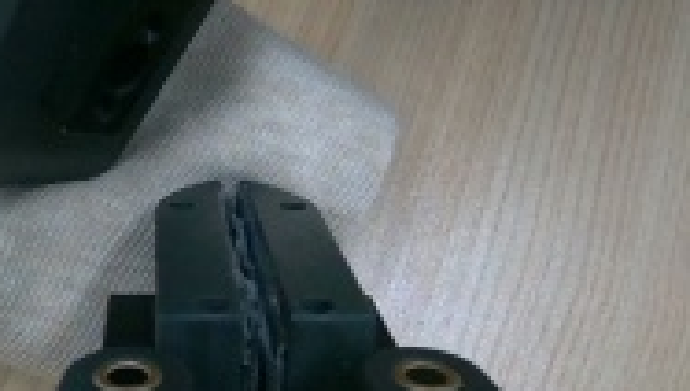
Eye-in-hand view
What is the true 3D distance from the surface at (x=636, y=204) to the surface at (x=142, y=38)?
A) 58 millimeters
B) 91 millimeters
B
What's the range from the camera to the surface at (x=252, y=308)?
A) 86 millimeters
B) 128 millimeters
A
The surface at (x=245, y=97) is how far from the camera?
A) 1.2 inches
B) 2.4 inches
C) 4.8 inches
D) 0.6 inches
C
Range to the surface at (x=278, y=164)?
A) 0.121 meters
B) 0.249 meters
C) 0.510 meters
A
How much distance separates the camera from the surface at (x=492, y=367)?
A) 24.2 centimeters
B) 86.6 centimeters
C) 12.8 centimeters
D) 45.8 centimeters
C
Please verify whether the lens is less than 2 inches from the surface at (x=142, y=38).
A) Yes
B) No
B
